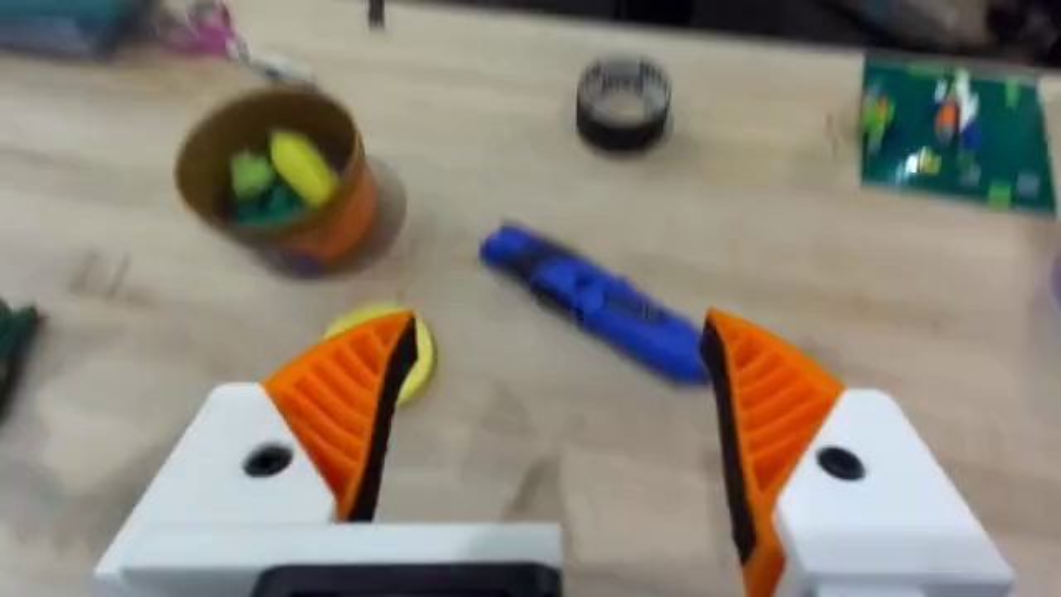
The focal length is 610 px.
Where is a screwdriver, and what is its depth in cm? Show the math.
Pixel: (597, 302)
Edges: (583, 329), (618, 275)
Size in pixels = √((618 − 583)² + (329 − 275)²) = 64 px
Physical size ≈ 5.0 cm
Depth = focal length × physical size ÷ size in pixels = 610 × 5.0 ÷ 64 = 47.7 cm
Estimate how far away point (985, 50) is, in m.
1.708
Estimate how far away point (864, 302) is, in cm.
49.0
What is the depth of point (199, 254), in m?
0.530
